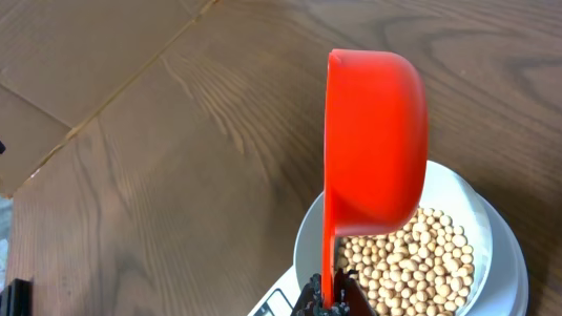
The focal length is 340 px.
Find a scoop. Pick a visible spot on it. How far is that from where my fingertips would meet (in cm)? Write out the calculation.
Where the fingertips would meet: at (320, 312), depth ≈ 9.5 cm
Scoop: at (377, 125), depth ≈ 8.8 cm
Ahead = object depth − fingertip depth = 8.8 − 9.5 = -0.7 cm
Right of the fingertips ≈ 1.5 cm
Down from the fingertips ≈ -5.1 cm
Distance = √(ahead² + right² + down²) = √((-0.7)² + 1.5² + (-5.1)²) = 5.4 cm
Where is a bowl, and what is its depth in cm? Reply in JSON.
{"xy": [449, 195], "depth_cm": 21.0}
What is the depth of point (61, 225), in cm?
58.2
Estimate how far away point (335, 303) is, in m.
0.084
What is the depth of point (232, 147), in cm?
46.7
